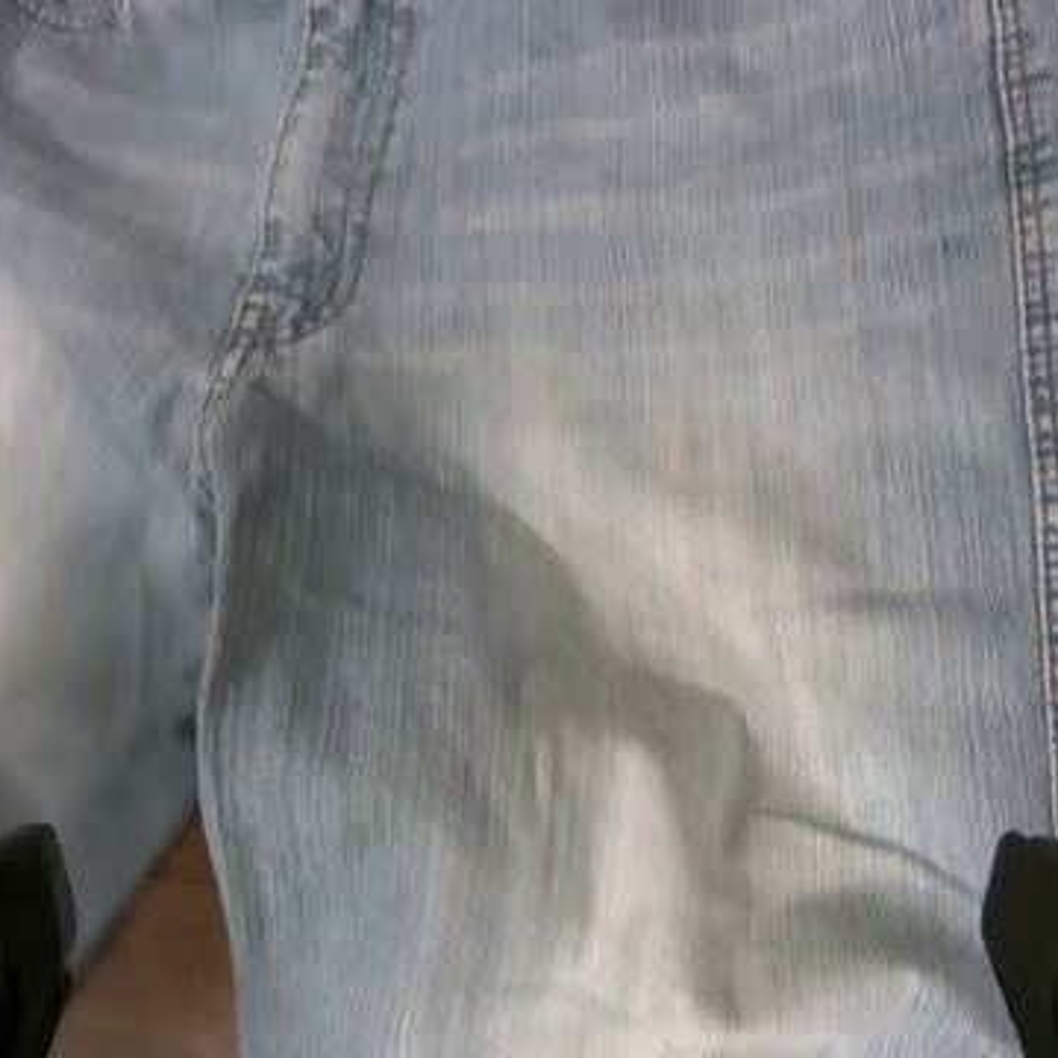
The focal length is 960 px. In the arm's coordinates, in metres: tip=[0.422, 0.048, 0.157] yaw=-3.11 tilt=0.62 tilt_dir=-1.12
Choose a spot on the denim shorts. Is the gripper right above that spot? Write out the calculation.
Denim shorts: at (477, 424)
Going straight down, the gripper lands at: (727, 736)
Gap right in the picture ~ -0.074 m
Gap up in the picture ~ 0.089 m
Picture right, in the arm's axes = (cos(yaw), sin(yaw)) = (cos(-3.11), sin(-3.11)) = (-1.000, -0.032)
Picture up, in the arm's axes = (-sin(yaw), cos(yaw)) = (0.032, -1.000)
Move = gap right * picture right + gap up * picture up = -0.074 * (-1.000, -0.032) + 0.089 * (0.032, -1.000) = (0.077, -0.087) m
Goal = tip + move = (0.422, 0.048) + (0.077, -0.087) = (0.499, -0.039) m
Length of the move = sqrt(0.077**2 + (-0.087)**2) = 0.116 m
Lined up (within 0.02 m)? 0.116 >= 0.02, so no
